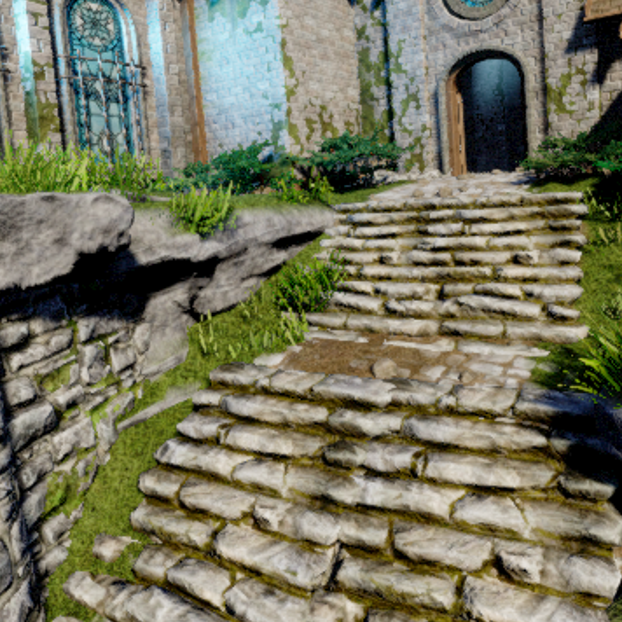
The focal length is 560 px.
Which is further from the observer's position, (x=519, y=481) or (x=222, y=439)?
(x=222, y=439)

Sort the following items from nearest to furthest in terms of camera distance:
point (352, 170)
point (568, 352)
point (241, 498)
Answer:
point (241, 498) < point (568, 352) < point (352, 170)

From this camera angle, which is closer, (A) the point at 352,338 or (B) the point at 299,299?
(A) the point at 352,338

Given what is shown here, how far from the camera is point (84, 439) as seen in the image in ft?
22.6

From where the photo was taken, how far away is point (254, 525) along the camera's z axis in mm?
6037

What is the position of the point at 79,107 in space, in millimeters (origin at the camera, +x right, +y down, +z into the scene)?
(-4857, -4335, 11601)

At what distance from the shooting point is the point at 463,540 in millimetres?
5121

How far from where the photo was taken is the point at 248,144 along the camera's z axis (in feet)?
42.6

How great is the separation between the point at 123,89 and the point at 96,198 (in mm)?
7611

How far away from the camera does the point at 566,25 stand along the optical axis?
1051cm

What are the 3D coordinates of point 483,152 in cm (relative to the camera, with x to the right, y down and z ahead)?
(572, -527, 1759)

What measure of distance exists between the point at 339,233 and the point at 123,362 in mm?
4414

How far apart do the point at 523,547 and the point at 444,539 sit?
0.65m

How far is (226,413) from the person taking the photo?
7.21m

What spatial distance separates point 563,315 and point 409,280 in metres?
2.37

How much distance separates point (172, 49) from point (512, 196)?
865 centimetres

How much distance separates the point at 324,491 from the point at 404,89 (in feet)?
34.5

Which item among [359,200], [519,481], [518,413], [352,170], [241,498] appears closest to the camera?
[519,481]

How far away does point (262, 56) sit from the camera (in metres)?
12.1

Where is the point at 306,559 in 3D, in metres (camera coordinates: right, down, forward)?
(-0.01, 2.16, 5.45)

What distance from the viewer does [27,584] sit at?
5.75m

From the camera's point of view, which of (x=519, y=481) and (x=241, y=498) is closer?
(x=519, y=481)

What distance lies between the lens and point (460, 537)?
5176 mm
